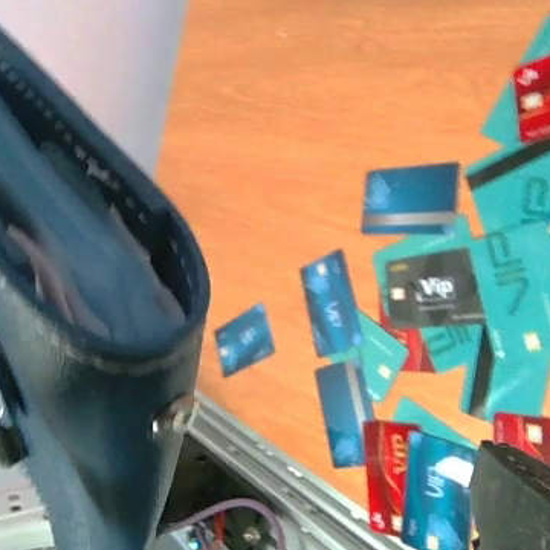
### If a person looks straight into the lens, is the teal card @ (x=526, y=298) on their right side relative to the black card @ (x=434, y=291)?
no

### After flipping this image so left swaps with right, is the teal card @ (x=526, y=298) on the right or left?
left

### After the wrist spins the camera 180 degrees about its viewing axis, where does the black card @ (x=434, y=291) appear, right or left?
left

